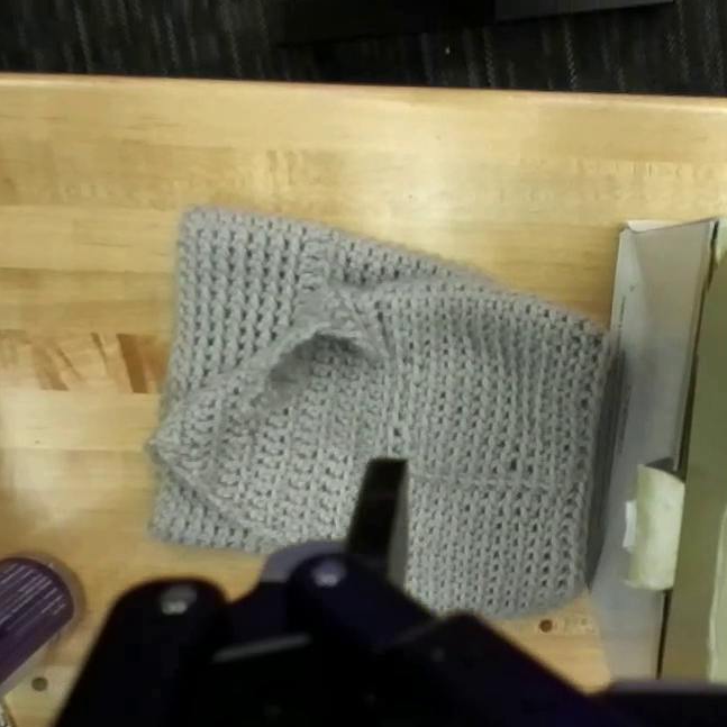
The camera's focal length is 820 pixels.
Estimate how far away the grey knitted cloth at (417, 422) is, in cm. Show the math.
Physical size ≈ 17.9 cm
Edges: (167, 384), (594, 450)
Apparent size = √((594 - 167)² + (450 - 384)²) = 432 px
Distance = focal length · physical size / apparent size = 820 · 17.9 / 432 = 34.0 cm
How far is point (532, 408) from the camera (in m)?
0.326
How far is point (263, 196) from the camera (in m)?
0.341
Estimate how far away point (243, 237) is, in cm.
32.6
